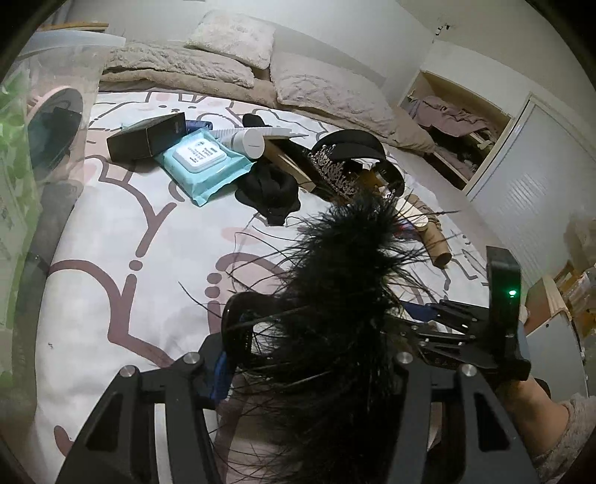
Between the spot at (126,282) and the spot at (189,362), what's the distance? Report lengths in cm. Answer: 14 centimeters
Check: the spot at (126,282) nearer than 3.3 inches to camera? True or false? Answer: false
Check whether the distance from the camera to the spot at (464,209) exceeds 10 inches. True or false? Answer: true
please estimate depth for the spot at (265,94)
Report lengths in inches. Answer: 28 inches
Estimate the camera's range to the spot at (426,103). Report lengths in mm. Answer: 1121 millimeters
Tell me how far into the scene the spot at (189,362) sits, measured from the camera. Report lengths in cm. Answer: 8 centimeters
